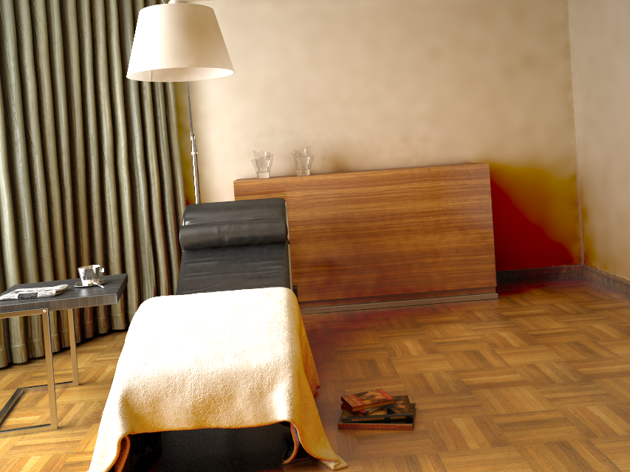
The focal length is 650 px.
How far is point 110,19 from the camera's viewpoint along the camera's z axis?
13.0ft

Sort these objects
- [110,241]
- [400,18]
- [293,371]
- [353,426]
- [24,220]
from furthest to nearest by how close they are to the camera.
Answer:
[400,18] > [110,241] > [24,220] > [353,426] > [293,371]

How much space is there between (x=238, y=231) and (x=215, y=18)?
46.7 inches

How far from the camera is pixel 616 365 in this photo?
2977 millimetres

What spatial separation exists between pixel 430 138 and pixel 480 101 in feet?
1.47

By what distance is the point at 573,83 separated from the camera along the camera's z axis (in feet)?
15.2

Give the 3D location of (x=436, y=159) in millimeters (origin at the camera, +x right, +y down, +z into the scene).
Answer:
(873, -550, 4660)

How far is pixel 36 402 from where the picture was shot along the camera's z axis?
306 centimetres

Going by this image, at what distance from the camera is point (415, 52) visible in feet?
15.0

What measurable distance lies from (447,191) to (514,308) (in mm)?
838

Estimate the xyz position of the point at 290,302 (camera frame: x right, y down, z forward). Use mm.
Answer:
(-92, 248, 2515)

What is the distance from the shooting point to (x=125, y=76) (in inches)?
161

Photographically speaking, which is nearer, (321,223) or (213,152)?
(321,223)

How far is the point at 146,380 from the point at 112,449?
234mm

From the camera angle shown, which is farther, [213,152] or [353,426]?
[213,152]

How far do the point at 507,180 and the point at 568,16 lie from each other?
1.27 metres

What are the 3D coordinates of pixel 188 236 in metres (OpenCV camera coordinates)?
(-0.66, 0.00, 3.45)

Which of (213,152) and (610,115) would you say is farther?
(213,152)

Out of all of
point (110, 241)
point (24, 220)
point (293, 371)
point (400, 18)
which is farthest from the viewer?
point (400, 18)

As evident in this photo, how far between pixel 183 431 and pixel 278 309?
25.0 inches

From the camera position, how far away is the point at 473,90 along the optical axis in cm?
461

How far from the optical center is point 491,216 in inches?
168

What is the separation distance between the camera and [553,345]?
131 inches
